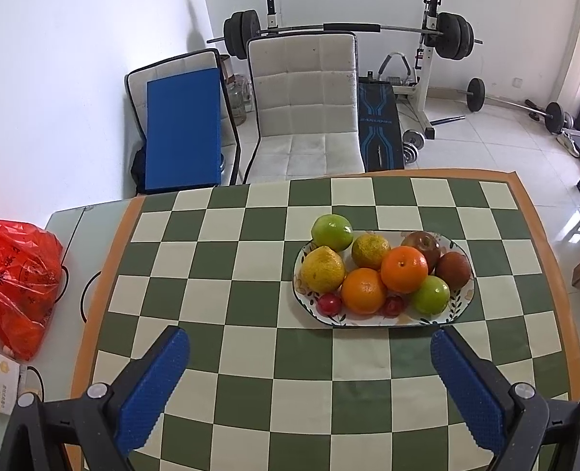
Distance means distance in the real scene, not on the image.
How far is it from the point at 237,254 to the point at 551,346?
1.840 feet

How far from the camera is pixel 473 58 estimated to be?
5.549 feet

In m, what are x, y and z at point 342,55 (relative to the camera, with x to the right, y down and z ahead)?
(0.176, -0.641, 0.899)

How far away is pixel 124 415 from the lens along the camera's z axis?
61mm

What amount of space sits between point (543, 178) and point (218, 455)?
2.253 metres

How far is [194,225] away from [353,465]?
1.570 ft

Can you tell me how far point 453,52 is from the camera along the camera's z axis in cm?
133.5

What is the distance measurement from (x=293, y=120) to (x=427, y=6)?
1244mm

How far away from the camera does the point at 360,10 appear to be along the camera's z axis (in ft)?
5.054

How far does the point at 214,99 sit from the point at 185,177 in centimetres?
29.7

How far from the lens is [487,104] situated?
198.3cm

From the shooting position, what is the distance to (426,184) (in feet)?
1.750

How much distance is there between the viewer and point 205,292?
45.7 centimetres

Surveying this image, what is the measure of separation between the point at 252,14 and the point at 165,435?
1.888 m

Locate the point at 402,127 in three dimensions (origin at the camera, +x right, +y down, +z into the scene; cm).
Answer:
(76.3, -74.4, 182.9)

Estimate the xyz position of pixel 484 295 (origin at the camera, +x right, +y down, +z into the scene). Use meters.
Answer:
(0.307, 0.095, 0.390)

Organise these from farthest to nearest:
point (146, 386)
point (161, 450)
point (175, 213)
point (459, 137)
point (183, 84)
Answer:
point (459, 137)
point (183, 84)
point (175, 213)
point (161, 450)
point (146, 386)

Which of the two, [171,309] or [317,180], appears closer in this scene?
[171,309]

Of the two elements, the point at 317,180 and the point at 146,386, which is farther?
the point at 317,180

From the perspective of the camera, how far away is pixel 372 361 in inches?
14.34

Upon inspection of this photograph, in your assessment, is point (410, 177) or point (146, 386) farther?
point (410, 177)

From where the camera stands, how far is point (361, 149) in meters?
1.502

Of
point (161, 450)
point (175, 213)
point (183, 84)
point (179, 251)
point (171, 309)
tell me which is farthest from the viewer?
point (183, 84)
